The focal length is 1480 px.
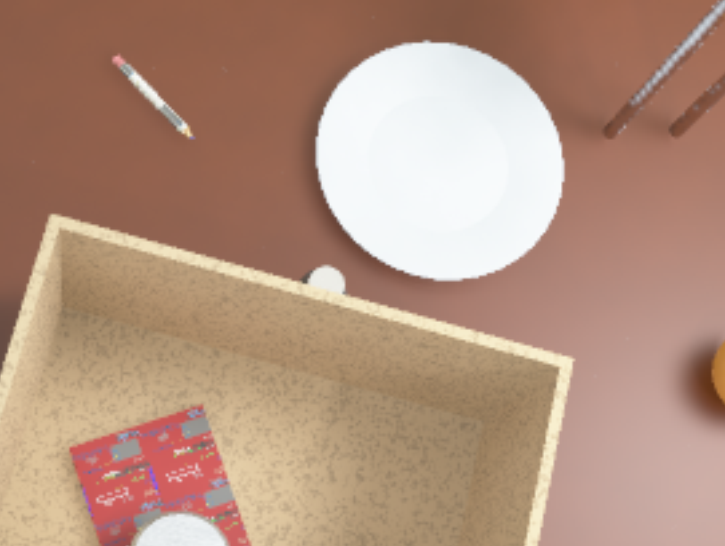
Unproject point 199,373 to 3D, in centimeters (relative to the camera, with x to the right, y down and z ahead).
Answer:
(-14.1, 8.7, 127.5)

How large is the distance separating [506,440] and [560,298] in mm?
201

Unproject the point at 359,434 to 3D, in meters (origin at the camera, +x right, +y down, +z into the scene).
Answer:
(-0.003, 0.141, 1.285)

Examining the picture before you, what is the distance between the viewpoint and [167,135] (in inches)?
52.53

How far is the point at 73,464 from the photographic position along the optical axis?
123.3 centimetres

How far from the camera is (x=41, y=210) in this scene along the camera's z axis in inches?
50.91

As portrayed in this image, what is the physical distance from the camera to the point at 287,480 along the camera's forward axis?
1.262m

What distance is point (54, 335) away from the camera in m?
1.261

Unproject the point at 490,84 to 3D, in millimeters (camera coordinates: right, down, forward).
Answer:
(119, -176, 1395)

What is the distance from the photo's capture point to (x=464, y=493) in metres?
1.288

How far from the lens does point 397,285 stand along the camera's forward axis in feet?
4.377

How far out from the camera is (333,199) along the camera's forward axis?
52.36 inches

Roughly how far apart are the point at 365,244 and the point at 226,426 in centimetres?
20.5

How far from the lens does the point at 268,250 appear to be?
1.321 m
